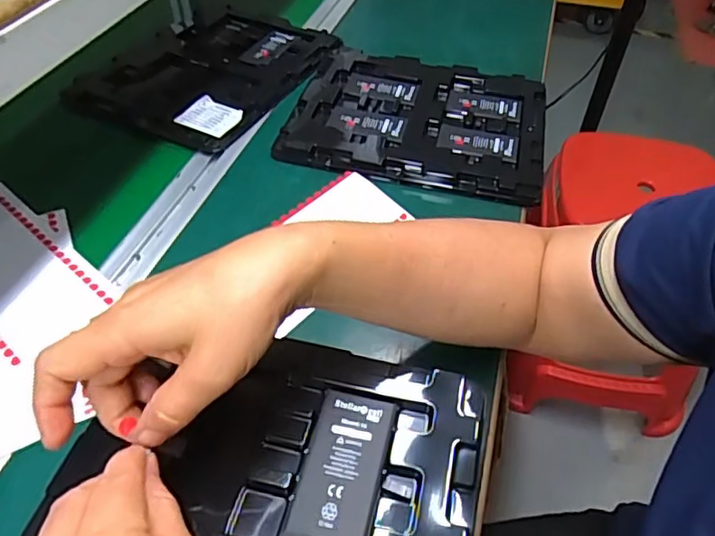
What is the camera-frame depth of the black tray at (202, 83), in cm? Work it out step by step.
Opposite edges: (64, 101), (339, 42)
True span across the view: about 34.6 cm
Span in the image = sqrt((339 - 64)^2 + (101 - 42)^2) = 281 px
Focal length: about 580 px
Depth = focal length * true span / span in the image = 580 * 34.6 / 281 = 71.4 cm
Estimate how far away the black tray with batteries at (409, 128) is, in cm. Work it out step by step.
Opposite edges: (297, 101), (544, 147)
True span across the view: about 28.4 cm
Span in the image = sqrt((544 - 297)^2 + (147 - 101)^2) = 251 px
Depth = focal length * true span / span in the image = 580 * 28.4 / 251 = 65.6 cm
